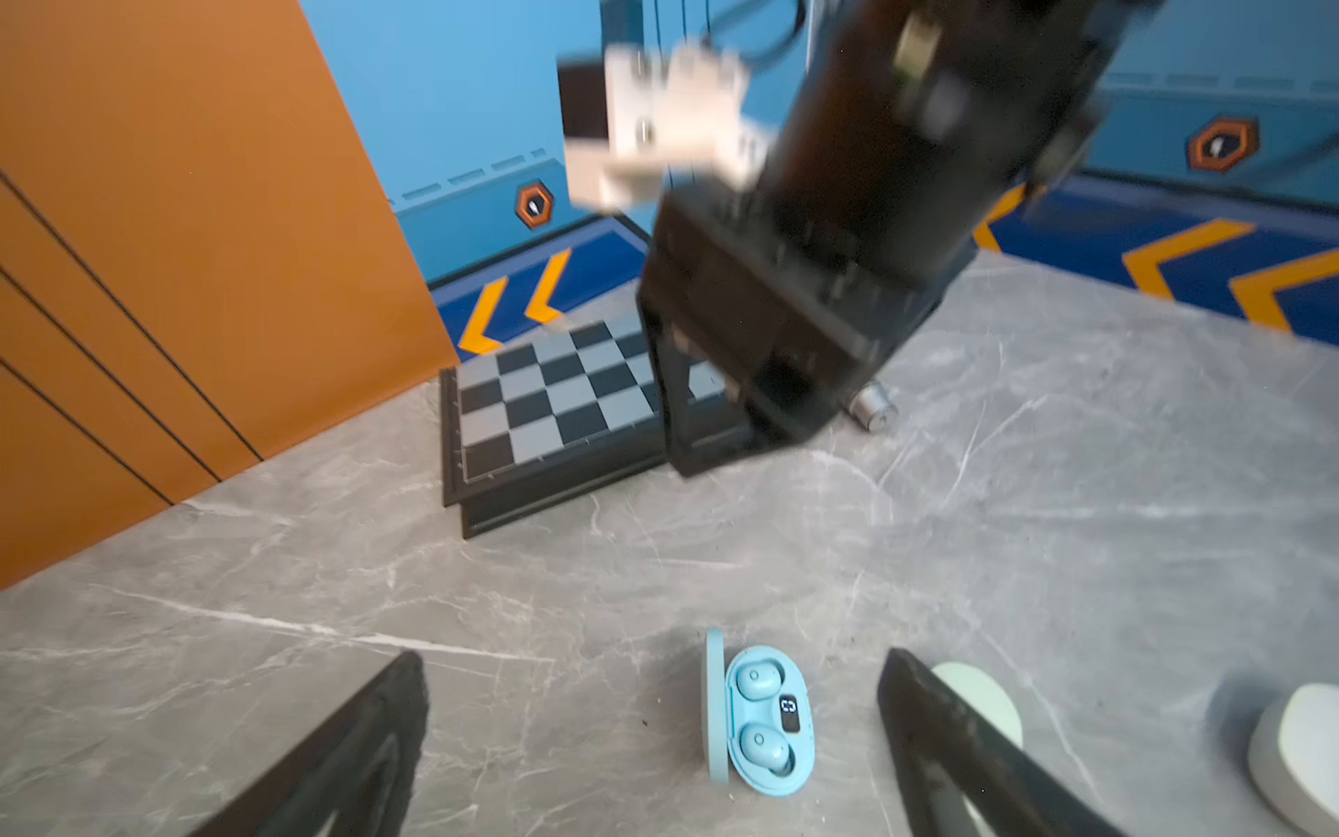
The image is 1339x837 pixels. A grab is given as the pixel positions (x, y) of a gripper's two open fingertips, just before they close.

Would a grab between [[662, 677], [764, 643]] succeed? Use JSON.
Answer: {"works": true}

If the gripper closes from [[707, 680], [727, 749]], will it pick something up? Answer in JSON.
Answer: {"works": false, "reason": "too_narrow"}

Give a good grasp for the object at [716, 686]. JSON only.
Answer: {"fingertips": [[687, 712], [747, 714]]}

